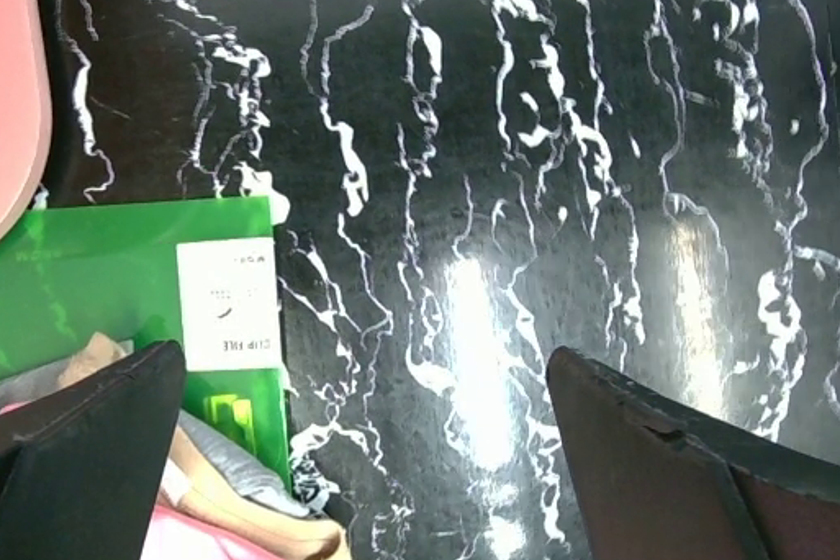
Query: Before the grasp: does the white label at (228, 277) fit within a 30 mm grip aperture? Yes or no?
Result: No
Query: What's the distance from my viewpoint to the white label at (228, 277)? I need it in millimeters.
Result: About 347 mm
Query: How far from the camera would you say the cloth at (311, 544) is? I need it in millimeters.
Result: About 333 mm
